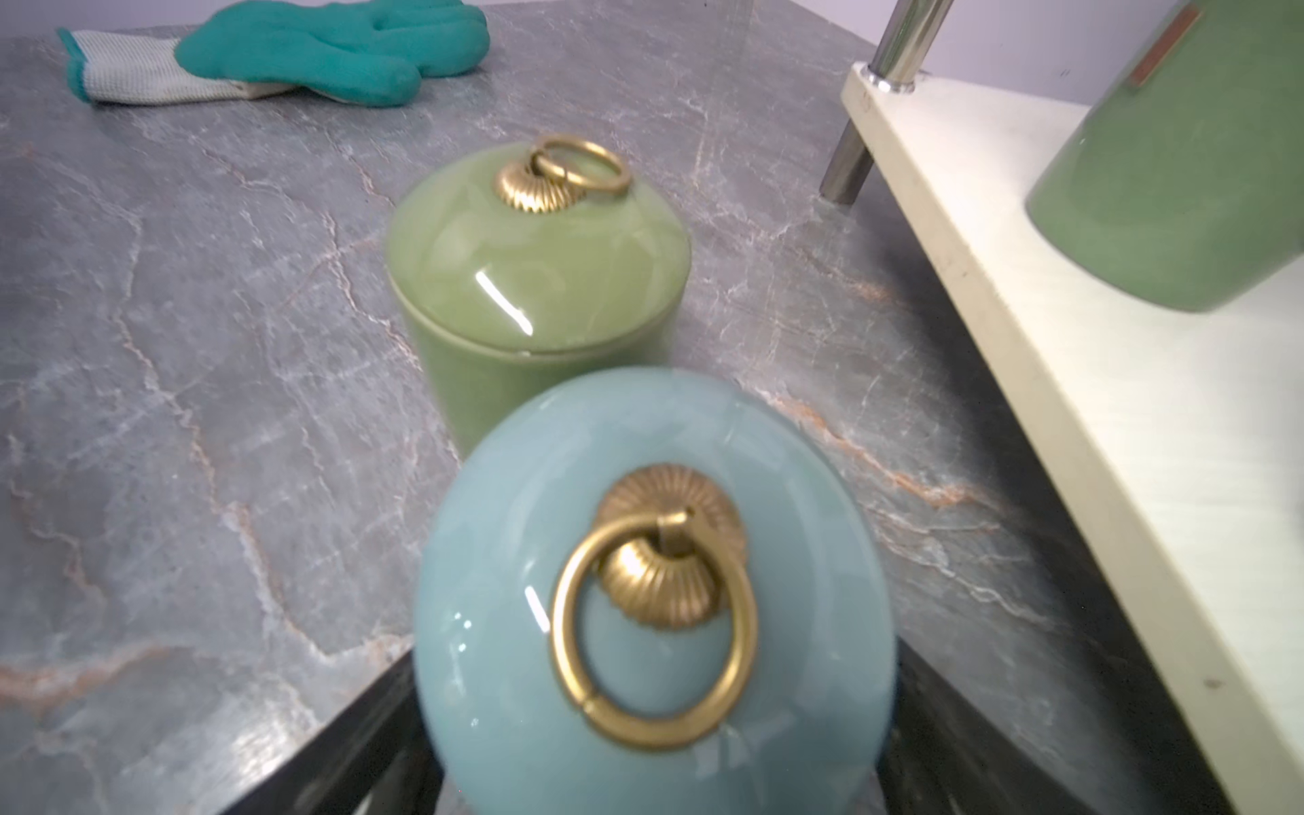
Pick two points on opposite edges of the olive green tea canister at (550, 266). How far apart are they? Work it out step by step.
Physical size: about 7.0 cm
Endpoints: (409, 332), (672, 210)
Size in pixels = sqrt((672 - 409)^2 + (332 - 210)^2) = 290 px
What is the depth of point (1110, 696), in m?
0.145
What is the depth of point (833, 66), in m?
0.450
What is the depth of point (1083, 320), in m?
0.151
